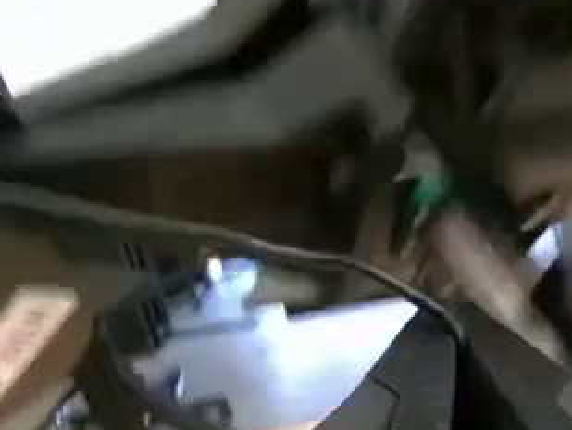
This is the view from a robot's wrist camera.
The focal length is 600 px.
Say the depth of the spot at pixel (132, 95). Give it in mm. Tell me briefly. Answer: 113 mm from the camera.
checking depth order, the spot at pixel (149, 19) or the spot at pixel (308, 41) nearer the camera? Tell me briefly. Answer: That would be the spot at pixel (308, 41).
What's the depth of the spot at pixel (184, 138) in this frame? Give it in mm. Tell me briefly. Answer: Approximately 106 mm.
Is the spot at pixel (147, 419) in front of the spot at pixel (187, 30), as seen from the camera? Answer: no
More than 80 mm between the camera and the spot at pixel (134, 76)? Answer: yes
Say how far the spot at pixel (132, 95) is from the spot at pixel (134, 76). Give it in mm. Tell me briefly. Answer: Somewhere around 4 mm.
